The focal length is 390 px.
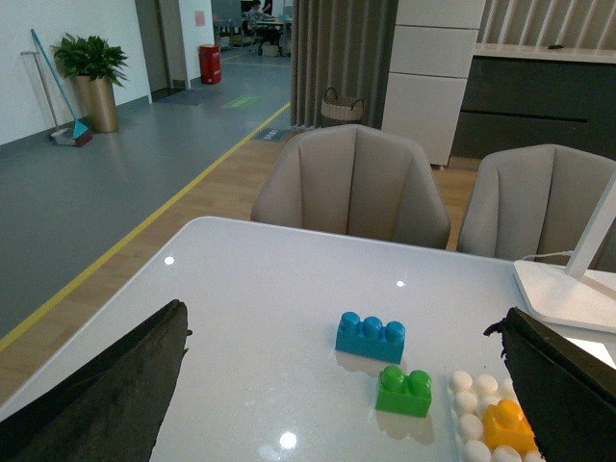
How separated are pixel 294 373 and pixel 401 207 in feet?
1.71

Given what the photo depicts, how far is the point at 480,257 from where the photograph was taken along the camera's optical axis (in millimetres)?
808

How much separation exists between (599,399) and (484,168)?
915mm

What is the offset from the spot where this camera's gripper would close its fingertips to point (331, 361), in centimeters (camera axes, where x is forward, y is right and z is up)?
(45.2, 2.7, -16.0)

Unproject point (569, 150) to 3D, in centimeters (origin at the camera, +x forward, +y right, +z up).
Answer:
(88.6, 61.1, 19.8)

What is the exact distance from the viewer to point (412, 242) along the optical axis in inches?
36.72

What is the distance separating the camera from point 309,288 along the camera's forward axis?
706 mm

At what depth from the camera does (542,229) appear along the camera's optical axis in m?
0.90

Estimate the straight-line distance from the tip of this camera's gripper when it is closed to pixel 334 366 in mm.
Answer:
476

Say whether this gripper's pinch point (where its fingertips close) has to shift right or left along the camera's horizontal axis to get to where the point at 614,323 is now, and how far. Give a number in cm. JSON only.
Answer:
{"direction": "right", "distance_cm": 50.3}

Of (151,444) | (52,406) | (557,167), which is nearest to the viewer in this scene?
(52,406)

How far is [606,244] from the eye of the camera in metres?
0.84

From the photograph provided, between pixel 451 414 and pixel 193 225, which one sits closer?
pixel 451 414

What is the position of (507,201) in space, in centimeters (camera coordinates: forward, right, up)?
(87.8, 46.2, 7.9)

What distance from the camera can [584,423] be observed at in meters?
0.07

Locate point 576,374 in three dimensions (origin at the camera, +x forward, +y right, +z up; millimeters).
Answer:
(75, 53, -27)

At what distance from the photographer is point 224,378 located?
20.63 inches

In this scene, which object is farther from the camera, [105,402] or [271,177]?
[271,177]

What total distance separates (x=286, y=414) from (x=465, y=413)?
0.22m

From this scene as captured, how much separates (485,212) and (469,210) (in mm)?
36

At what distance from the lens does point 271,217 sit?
37.01 inches

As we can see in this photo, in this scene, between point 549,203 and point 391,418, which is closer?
point 391,418

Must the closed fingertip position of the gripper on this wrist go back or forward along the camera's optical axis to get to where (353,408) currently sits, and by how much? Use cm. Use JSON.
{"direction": "forward", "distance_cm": 38.5}

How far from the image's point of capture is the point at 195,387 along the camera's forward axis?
510mm

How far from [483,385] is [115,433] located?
20.46 inches

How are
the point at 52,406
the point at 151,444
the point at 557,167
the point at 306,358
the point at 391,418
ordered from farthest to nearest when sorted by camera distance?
the point at 557,167, the point at 306,358, the point at 391,418, the point at 151,444, the point at 52,406

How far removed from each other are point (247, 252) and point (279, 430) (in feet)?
1.34
